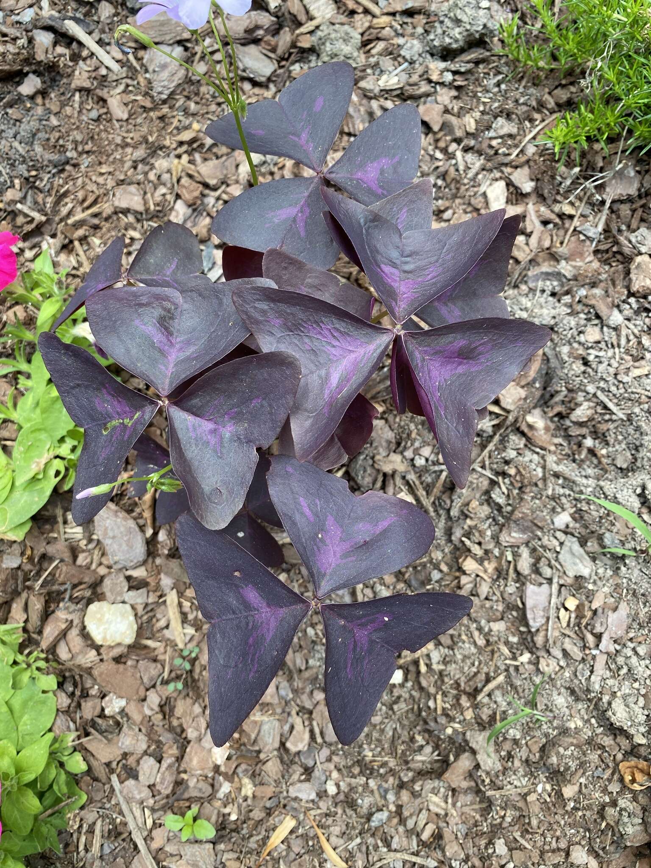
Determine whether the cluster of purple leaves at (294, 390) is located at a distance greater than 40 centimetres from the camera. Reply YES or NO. NO
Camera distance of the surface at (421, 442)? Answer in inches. Approximately 13.1 inches.
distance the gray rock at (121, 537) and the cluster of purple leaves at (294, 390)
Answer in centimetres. About 12.8 centimetres apart.
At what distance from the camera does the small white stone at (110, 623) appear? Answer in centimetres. It's about 33.1 centimetres away.
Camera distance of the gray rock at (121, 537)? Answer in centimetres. It's about 33.7 centimetres away.
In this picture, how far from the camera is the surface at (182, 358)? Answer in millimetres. Somewhere near 257 millimetres.
